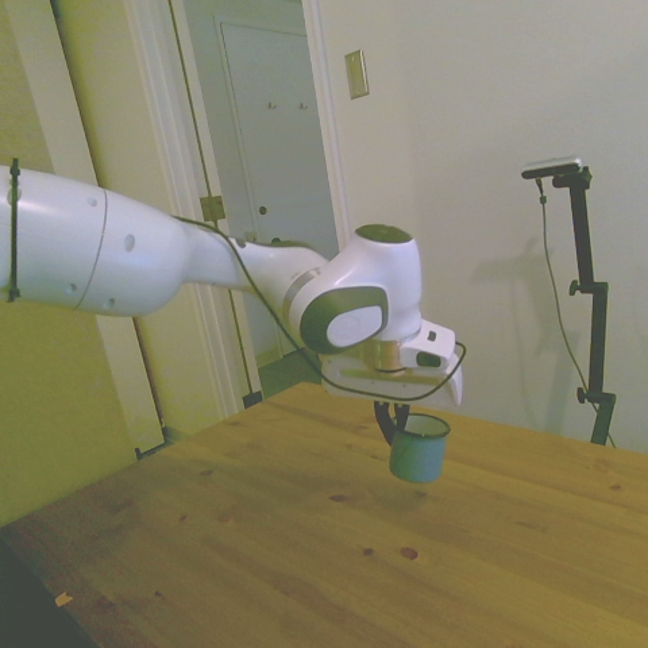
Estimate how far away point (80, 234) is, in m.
0.420
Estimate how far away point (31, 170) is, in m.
0.424
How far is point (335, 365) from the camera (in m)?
0.743
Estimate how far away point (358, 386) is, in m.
0.754
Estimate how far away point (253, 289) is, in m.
0.667
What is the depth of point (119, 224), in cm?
44.2
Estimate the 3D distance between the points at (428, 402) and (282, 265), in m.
0.272
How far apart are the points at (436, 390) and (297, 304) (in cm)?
23.8
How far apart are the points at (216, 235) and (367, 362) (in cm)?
24.5
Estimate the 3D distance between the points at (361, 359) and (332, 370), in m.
0.049
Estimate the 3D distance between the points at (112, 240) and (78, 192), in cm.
4.6
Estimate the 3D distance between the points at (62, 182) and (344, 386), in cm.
43.7
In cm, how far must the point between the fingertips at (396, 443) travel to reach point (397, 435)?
3.1
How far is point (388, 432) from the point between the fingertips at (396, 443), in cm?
3.5
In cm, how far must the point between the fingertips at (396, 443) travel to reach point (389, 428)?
4.2
